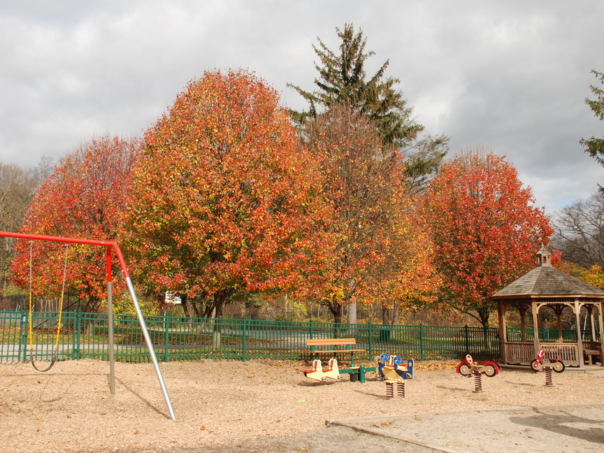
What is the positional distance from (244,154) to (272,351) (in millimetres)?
6768

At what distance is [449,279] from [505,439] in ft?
56.1

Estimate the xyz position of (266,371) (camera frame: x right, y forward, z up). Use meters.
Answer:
(-1.09, 15.50, -4.46)

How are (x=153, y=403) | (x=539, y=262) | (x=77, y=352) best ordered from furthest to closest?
(x=539, y=262) > (x=77, y=352) > (x=153, y=403)

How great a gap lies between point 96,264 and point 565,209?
47.1 metres

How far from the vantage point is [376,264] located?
855 inches

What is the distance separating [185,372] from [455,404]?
7350 mm

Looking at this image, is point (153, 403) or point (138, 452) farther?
point (153, 403)

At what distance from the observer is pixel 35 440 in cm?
701

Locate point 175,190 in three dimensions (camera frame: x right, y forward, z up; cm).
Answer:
(-412, 1629, 117)

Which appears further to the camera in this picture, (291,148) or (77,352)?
(291,148)

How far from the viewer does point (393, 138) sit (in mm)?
29321

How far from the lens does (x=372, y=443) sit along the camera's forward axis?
712 cm

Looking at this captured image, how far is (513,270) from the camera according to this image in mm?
23429

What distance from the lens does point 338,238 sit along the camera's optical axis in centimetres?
2007

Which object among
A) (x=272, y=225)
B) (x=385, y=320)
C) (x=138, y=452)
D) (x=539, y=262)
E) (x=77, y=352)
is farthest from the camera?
(x=385, y=320)

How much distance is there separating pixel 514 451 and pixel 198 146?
43.9ft

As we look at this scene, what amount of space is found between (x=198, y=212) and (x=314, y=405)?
308 inches

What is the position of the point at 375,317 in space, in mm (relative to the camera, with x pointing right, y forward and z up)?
(5911, 41040, -7393)

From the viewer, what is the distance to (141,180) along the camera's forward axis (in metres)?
16.8

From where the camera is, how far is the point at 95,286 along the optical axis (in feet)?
71.1

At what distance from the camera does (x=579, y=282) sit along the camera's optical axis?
62.3 feet

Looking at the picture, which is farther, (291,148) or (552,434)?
(291,148)
